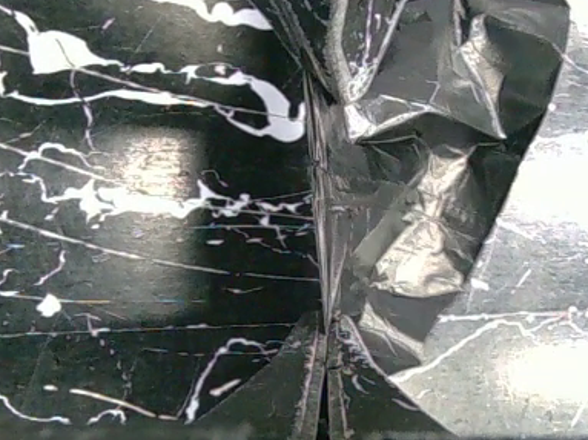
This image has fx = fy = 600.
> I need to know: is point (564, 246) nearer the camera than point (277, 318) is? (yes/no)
No.
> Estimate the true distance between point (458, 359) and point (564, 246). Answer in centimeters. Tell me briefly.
I get 7.5 cm.
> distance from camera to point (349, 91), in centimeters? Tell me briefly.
About 15.4 cm from the camera.
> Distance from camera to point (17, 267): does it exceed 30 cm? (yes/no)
No.
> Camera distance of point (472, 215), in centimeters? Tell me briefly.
23.1 cm, roughly.
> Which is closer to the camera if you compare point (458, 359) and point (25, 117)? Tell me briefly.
Looks like point (25, 117).
